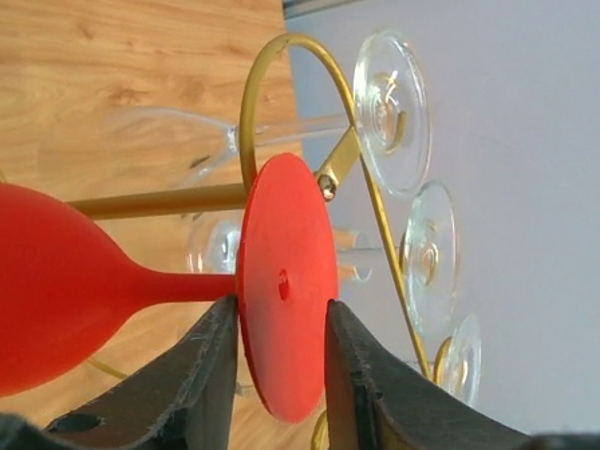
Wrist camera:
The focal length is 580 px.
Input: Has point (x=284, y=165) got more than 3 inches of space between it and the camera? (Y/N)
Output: Y.
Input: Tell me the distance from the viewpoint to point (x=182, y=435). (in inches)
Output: Around 2.6 inches.
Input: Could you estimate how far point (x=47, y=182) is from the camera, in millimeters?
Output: Around 488 millimeters.
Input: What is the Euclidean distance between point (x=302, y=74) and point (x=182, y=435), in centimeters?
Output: Around 89.5 centimeters.
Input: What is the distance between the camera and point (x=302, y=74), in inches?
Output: Around 36.3 inches.
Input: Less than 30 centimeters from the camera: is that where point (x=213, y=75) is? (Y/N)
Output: N.
